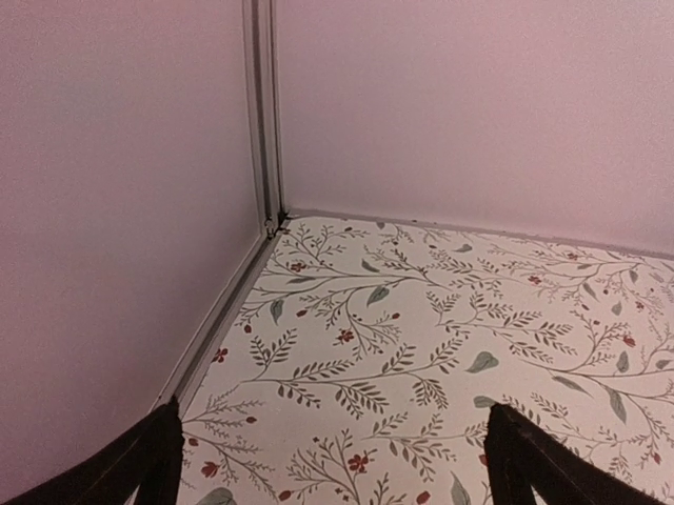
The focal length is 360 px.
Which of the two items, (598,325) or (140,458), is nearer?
(140,458)

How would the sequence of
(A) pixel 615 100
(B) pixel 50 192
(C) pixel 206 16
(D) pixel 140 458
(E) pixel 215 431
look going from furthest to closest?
(A) pixel 615 100
(C) pixel 206 16
(E) pixel 215 431
(B) pixel 50 192
(D) pixel 140 458

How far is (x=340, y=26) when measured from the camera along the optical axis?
1.198 ft

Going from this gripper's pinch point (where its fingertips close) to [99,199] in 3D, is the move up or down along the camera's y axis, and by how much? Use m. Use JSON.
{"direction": "up", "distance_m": 0.083}

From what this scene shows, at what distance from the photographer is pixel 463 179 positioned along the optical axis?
434 millimetres

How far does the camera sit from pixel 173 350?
293 millimetres

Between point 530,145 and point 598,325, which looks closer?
point 598,325

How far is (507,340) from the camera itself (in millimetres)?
285

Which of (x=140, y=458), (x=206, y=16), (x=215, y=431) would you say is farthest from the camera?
(x=206, y=16)

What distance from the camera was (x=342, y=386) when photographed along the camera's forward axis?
0.255 m

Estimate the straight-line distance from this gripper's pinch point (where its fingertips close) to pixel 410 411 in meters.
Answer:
0.164

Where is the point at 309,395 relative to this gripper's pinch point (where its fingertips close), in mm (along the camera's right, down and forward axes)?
(-18, 56, 154)

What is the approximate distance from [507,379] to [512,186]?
10.59 inches

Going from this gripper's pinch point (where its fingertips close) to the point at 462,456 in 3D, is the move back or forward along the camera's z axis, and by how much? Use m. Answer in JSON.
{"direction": "forward", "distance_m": 0.108}

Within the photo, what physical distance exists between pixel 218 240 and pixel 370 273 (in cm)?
16.6

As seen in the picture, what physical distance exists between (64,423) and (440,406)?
0.258 m

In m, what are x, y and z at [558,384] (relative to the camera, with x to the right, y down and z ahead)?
(0.184, 0.112, 0.241)

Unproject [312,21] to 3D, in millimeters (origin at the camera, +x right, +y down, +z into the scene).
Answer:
(-25, -267, 367)

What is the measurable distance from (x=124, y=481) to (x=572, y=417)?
28.9 cm

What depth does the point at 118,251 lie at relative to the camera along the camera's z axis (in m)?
0.224

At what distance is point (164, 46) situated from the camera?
236 millimetres

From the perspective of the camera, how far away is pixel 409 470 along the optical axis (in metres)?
0.197

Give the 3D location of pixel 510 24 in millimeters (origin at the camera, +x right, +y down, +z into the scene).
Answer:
(201, -254, 321)

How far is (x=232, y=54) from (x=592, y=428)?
0.496 meters

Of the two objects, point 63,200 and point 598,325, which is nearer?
point 63,200

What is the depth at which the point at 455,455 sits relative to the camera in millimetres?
203

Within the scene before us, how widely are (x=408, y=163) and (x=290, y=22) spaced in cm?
23.0
